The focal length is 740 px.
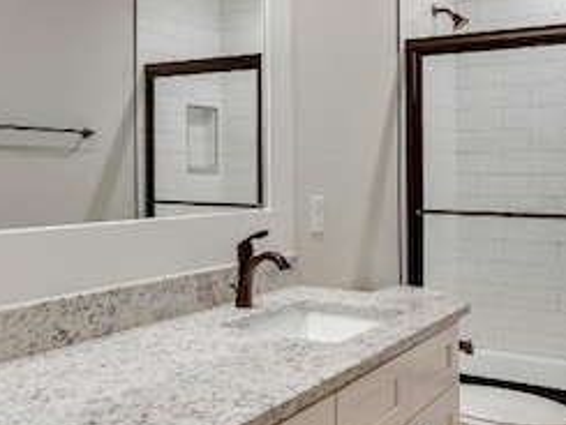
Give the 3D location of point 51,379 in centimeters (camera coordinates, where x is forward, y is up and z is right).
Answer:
(125, -28, -39)

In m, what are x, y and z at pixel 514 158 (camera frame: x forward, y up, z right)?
(3.76, 0.28, 1.15)

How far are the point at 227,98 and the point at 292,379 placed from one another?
982mm

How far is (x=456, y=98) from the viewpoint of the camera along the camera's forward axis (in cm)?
379

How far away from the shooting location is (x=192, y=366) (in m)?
1.36

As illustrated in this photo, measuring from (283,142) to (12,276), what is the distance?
40.9 inches

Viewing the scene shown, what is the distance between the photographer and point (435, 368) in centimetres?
193

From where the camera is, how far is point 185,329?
5.52 ft

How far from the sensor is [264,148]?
218 cm

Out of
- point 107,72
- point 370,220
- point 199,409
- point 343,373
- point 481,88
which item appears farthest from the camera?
point 481,88

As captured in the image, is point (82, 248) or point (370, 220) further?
point (370, 220)

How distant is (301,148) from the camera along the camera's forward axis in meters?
2.34

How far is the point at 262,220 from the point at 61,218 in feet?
2.48

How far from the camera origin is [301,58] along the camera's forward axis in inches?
91.9

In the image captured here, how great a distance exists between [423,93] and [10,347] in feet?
7.30

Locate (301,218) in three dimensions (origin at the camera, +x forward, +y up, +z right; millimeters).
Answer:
(2349, -14, 55)

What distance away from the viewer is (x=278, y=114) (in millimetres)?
2216

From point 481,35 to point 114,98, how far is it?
1.84m

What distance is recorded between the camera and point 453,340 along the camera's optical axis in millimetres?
2103

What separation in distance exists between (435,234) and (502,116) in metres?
0.81

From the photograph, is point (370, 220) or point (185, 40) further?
point (370, 220)

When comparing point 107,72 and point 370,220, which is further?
point 370,220

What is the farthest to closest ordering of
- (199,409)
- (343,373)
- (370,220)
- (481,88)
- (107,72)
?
(481,88), (370,220), (107,72), (343,373), (199,409)
